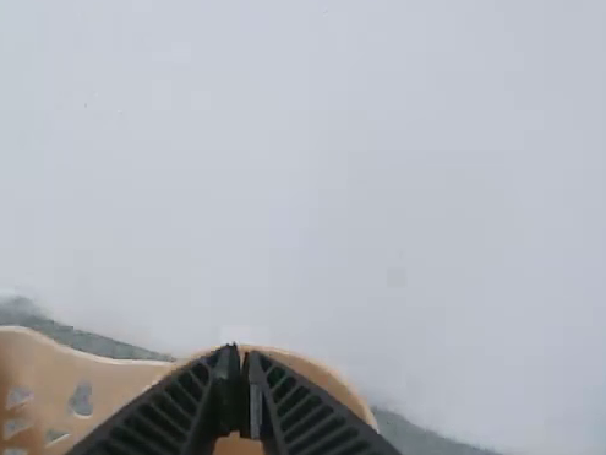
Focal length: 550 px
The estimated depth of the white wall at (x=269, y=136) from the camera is 38.2 centimeters.
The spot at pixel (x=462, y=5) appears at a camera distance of 33.7 centimeters.
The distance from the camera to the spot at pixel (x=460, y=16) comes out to 33.9 centimeters.
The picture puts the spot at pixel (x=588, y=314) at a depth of 40.8 centimeters.
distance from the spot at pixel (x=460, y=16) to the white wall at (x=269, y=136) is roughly 13.7 centimeters
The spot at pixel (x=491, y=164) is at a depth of 37.0 centimeters.
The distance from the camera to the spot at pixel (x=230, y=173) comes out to 39.8 centimeters.
